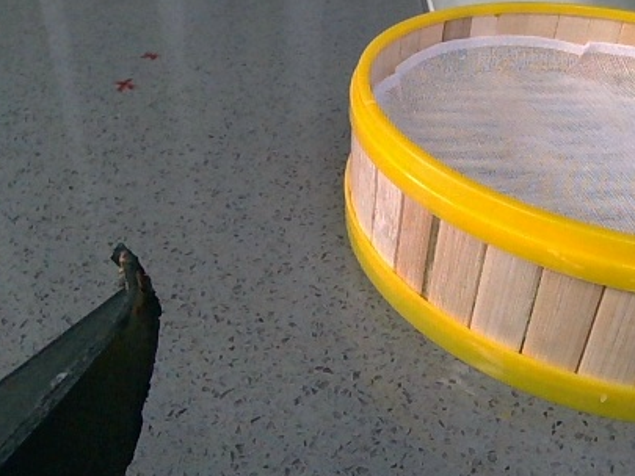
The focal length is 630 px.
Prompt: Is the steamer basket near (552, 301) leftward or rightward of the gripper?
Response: right

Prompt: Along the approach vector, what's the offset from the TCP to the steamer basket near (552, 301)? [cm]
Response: 6.6 centimetres ahead.

